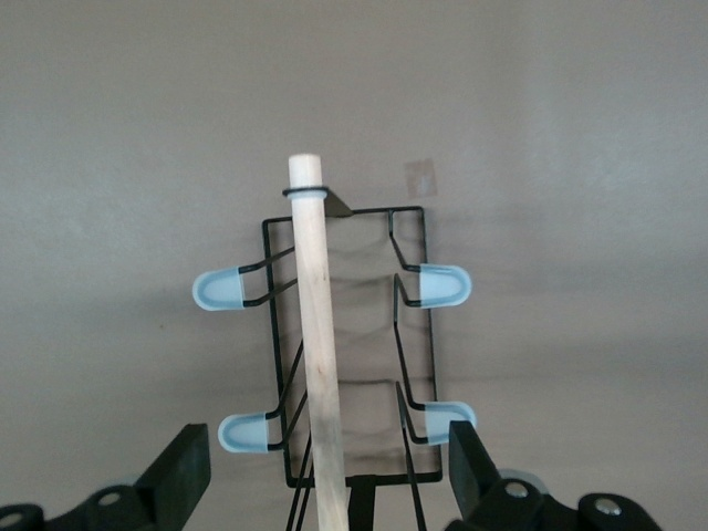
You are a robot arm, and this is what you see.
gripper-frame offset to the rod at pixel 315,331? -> left by 7 millimeters, up by 36 millimeters and forward by 17 millimeters
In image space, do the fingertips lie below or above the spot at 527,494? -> above
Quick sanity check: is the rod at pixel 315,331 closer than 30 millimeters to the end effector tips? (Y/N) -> N
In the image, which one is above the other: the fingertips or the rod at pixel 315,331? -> the rod at pixel 315,331
